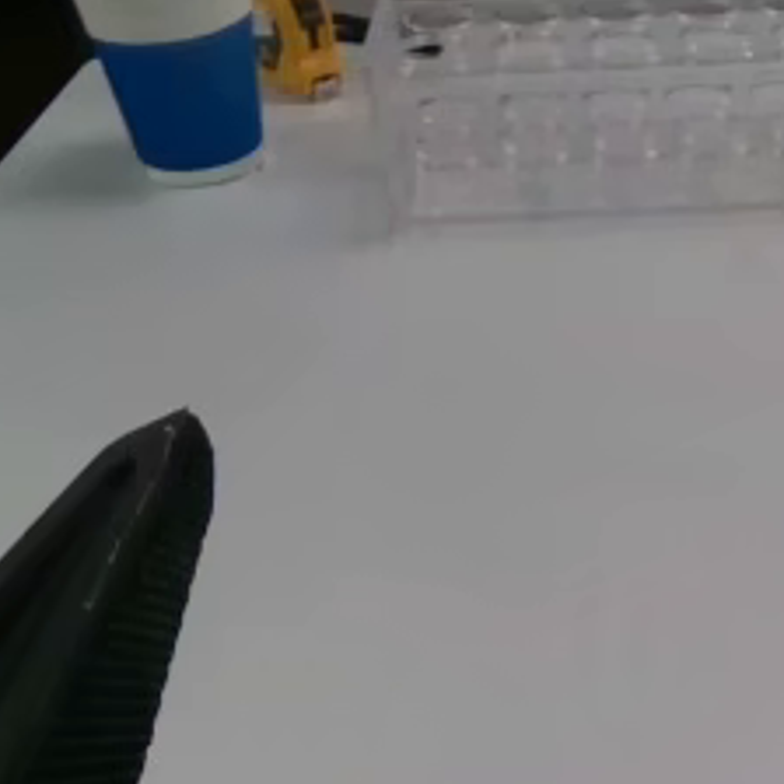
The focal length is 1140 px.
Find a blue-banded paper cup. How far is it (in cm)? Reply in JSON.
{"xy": [162, 15], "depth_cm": 46.3}
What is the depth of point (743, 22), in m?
0.463
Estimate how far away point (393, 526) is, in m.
0.331
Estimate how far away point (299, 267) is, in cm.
45.1
